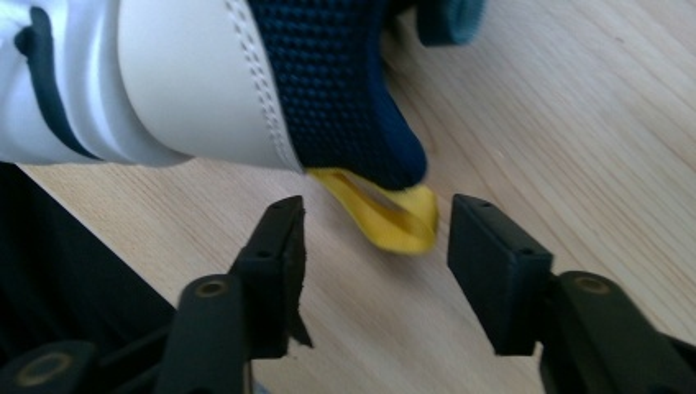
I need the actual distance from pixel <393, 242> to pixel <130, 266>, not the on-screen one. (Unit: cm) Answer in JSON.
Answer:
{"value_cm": 11.0}
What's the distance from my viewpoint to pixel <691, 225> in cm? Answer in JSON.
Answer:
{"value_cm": 12.1}
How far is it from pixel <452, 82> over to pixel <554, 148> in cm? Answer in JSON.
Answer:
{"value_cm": 4.1}
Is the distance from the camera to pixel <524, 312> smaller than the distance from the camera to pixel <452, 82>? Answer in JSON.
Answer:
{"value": true}
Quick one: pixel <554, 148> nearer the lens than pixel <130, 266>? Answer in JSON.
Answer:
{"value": true}
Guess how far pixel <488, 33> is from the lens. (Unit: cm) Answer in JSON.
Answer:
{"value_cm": 11.7}
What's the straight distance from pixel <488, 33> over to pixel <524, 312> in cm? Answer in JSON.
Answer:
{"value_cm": 8.9}
